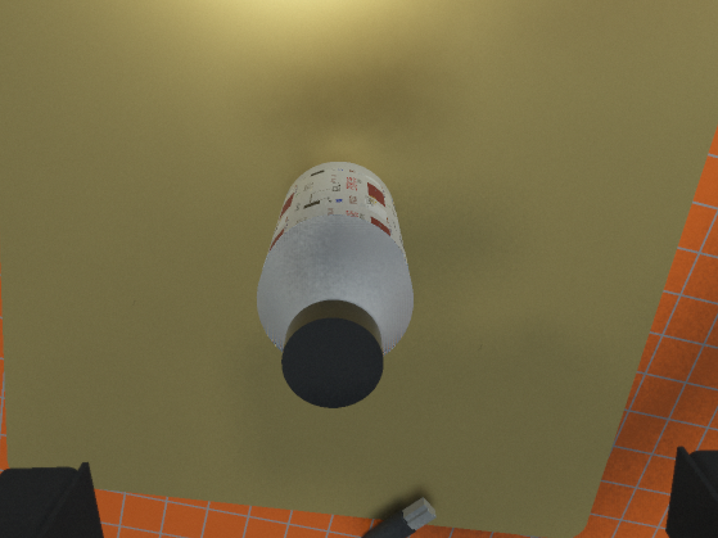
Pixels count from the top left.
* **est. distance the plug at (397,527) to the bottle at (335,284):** 23.0 cm.
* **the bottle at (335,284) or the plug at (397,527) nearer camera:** The bottle.
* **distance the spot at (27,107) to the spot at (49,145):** 1.9 cm.
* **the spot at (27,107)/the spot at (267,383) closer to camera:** The spot at (27,107).
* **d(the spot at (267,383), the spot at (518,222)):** 15.6 cm.
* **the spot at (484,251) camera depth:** 35.6 cm.
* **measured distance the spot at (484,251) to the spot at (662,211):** 8.9 cm.
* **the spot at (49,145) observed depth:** 33.4 cm.
